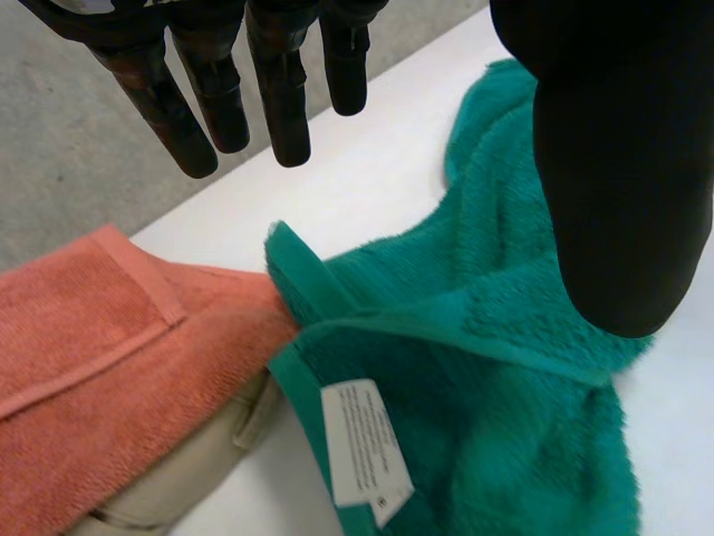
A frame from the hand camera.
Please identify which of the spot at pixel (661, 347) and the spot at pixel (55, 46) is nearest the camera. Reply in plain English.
For the spot at pixel (661, 347) versus the spot at pixel (55, 46), closer to the camera is the spot at pixel (661, 347).
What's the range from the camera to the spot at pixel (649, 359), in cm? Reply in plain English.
From where the picture was taken, the spot at pixel (649, 359) is about 29.6 centimetres away.
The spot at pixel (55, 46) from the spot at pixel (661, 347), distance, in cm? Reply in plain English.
Between the spot at pixel (55, 46) and the spot at pixel (661, 347), the distance is 61.3 centimetres.
